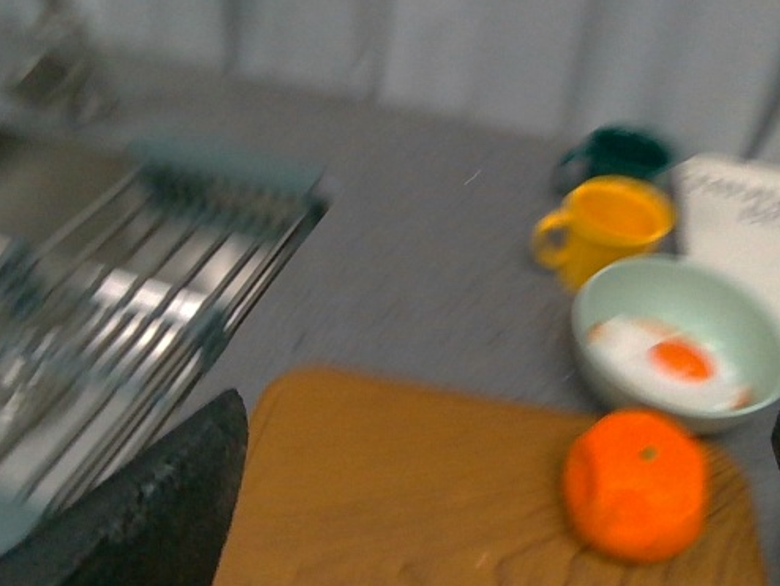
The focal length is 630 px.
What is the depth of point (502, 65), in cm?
65.0
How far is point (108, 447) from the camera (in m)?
0.397
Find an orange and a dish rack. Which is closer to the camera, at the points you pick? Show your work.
Orange: at (635, 485), depth ~ 30.2 cm
Dish rack: at (86, 304), depth ~ 51.1 cm
Comparison: 30.2 < 51.1
Answer: orange
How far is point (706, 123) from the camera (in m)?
0.632
